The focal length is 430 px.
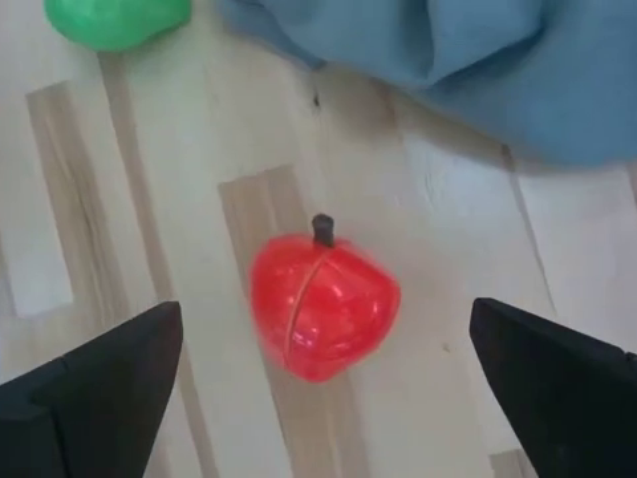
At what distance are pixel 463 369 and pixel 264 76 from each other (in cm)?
16.3

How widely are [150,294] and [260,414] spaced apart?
79 mm

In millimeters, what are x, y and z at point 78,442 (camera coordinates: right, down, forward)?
(-36, 30, 61)

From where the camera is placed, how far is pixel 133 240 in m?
0.206

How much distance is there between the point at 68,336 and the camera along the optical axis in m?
0.208

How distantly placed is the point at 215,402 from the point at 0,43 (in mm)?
215

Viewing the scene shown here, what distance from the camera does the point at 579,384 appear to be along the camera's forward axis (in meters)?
0.075

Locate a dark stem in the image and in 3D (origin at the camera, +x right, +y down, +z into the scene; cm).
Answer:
[323,230], at (0.1, -0.3, 16.1)

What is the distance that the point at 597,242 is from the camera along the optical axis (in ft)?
0.638

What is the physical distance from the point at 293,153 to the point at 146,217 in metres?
0.078

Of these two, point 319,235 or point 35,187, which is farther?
point 35,187

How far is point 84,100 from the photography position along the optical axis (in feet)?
0.682

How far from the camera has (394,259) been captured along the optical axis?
0.652ft

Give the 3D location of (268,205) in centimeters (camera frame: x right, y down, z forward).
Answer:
(-2.4, -1.6, 20.2)

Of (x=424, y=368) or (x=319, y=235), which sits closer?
(x=319, y=235)

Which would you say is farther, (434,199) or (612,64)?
(434,199)

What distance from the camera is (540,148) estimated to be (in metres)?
0.174

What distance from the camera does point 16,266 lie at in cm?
21.0
